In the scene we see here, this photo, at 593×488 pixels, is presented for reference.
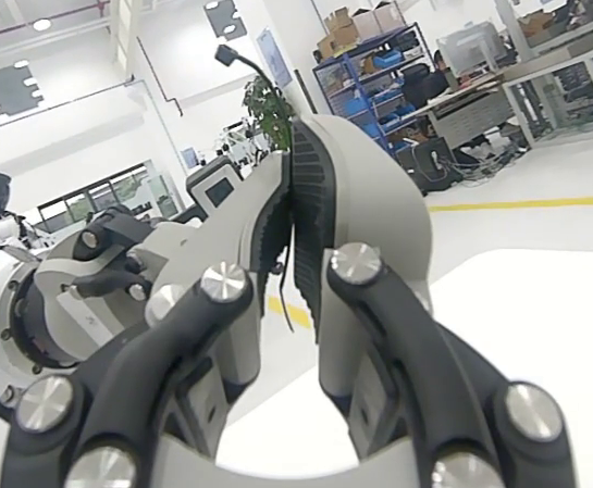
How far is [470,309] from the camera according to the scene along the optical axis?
67.1cm

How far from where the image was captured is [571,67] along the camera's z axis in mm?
3757

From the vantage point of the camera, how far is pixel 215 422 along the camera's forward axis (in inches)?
3.70

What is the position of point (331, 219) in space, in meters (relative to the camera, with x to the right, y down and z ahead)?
(0.007, -0.006, 0.101)

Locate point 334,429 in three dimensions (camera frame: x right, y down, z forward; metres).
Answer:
(0.040, 0.190, 0.573)

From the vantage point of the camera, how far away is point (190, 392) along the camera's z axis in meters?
0.09

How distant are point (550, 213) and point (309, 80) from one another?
2366 mm

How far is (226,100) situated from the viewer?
6542 mm

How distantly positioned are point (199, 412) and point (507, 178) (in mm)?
3820

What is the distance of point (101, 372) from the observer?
8.2cm

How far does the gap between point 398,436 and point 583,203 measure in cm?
290.4

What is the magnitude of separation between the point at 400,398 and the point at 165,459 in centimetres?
3.5

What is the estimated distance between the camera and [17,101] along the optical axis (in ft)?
20.91

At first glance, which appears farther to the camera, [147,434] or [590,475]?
[590,475]

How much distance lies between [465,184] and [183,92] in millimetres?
4229

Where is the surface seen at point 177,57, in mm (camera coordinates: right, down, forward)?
(-1671, -2658, 6396)

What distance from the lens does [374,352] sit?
86mm

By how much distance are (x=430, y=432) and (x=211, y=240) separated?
5.4 centimetres

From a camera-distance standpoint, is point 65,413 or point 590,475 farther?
point 590,475

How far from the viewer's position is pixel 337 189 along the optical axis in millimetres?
100
